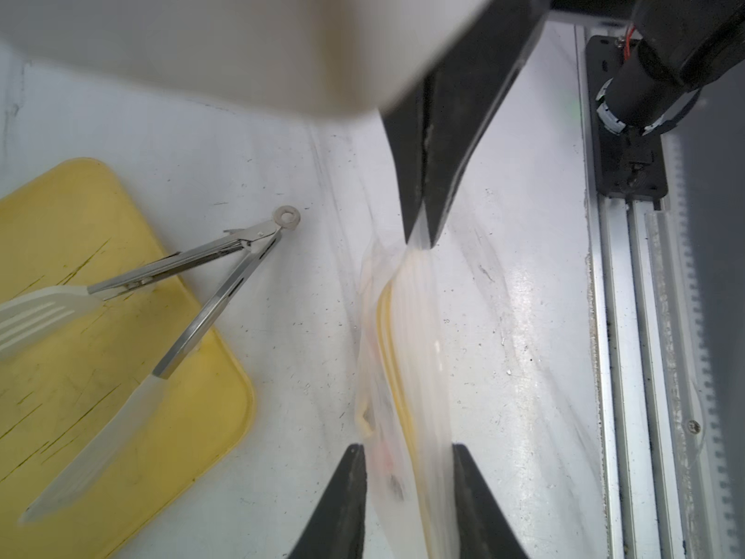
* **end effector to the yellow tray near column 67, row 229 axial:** 0.210 m
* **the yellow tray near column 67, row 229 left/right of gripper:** Left
